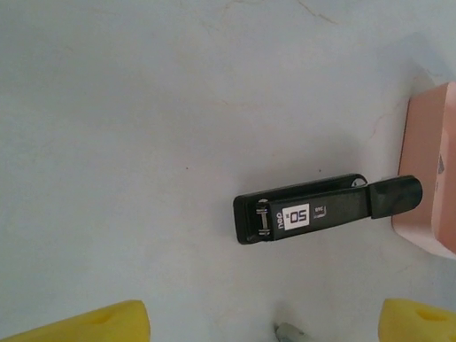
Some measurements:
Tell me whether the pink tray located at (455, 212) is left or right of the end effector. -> Right.
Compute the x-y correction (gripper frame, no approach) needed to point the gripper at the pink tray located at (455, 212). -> 24.1 centimetres to the right / 14.2 centimetres down.
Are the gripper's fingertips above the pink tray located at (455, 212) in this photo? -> No.
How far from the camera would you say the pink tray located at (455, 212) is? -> 42.9 centimetres.
